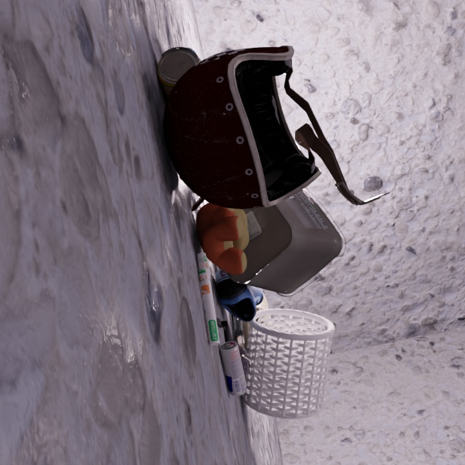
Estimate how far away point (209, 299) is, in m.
0.906
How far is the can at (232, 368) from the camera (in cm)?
103.5
